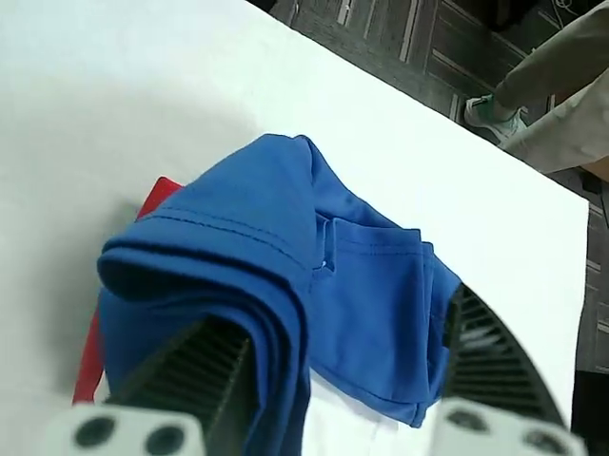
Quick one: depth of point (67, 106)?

roughly 27.3 centimeters

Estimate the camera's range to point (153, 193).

roughly 25.2 centimeters

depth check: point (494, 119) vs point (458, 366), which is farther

point (494, 119)

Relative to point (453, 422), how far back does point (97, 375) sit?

roughly 13.0 centimeters

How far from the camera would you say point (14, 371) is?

roughly 23.8 centimeters

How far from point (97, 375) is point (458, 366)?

roughly 18.0 centimeters

